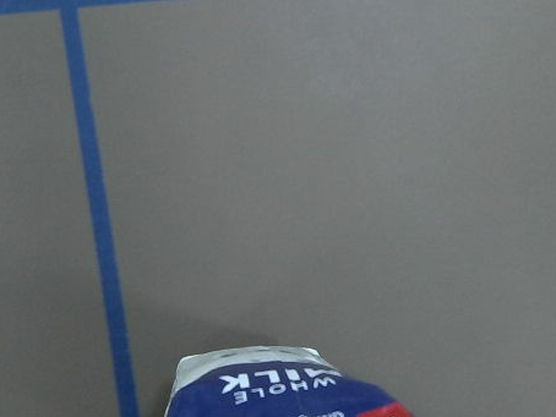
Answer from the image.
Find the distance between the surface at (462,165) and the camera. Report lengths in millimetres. Roughly 374 mm
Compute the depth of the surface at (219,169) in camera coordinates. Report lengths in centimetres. Roughly 34.0 cm
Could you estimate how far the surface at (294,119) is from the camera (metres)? Roughly 0.356 m
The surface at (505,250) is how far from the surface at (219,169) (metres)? Roughly 0.189 m
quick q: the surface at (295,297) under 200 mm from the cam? Nope
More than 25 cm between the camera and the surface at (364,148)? Yep
